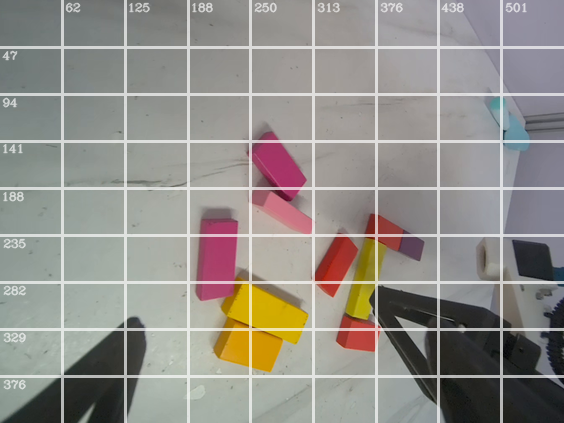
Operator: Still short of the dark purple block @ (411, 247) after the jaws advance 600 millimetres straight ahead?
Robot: No
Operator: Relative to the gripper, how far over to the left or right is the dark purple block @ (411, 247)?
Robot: 175 millimetres right
